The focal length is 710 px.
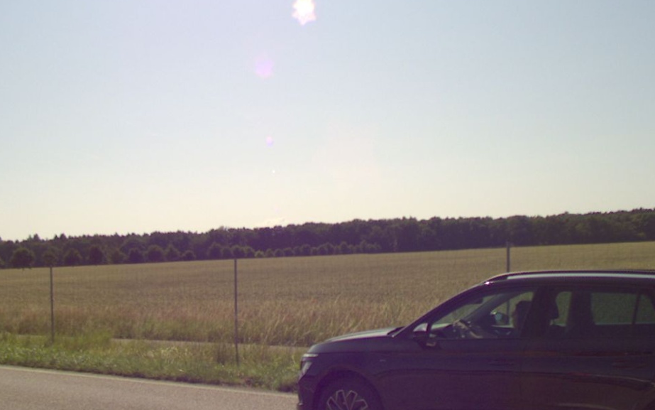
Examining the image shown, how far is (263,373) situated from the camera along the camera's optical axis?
11756mm

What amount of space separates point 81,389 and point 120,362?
322 cm

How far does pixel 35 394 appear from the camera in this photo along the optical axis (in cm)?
1075

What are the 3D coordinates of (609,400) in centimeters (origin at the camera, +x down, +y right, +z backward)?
(133, 198, -504)

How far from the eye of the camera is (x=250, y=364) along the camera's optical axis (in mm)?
12503

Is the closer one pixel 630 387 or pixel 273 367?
pixel 630 387

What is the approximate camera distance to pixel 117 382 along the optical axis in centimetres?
1123

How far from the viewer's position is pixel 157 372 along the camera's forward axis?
11.3m

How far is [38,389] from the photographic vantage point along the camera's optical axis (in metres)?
11.2

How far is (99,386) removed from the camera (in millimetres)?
11397

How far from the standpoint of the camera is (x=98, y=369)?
40.0 ft

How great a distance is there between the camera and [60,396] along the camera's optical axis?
1049cm

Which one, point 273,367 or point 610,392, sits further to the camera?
point 273,367

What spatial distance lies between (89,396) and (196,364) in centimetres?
244

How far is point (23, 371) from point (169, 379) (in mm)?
3823

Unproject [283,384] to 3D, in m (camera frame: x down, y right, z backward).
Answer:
(2.65, -0.69, -10.68)

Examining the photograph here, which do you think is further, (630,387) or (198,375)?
(198,375)

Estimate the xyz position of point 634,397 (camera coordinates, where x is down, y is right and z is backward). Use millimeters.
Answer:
(1253, 2043, -4815)

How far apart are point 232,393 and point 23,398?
3269mm

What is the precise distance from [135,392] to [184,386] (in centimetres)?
80

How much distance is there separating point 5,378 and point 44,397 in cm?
290
